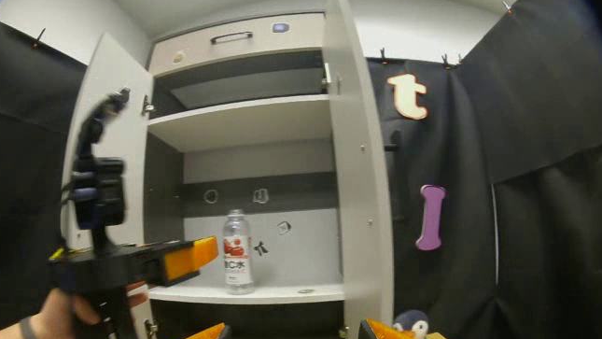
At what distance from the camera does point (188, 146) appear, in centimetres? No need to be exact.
80
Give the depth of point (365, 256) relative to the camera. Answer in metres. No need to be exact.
0.34
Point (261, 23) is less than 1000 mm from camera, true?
Yes.
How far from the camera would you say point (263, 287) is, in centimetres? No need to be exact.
62
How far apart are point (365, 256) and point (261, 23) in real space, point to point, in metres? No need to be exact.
0.71
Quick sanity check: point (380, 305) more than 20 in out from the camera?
No.
